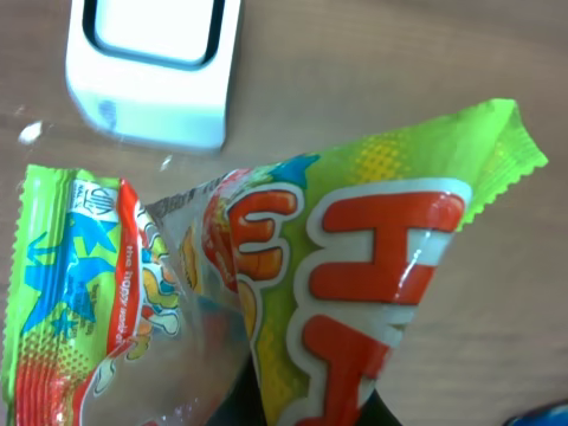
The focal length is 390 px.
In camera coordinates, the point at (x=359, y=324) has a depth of 6 cm.
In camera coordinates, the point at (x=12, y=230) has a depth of 25 cm.
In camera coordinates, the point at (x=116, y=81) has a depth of 21 cm.
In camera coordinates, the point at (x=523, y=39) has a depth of 32 cm.
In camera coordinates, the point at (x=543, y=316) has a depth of 27 cm.
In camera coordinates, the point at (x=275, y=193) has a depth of 8 cm.
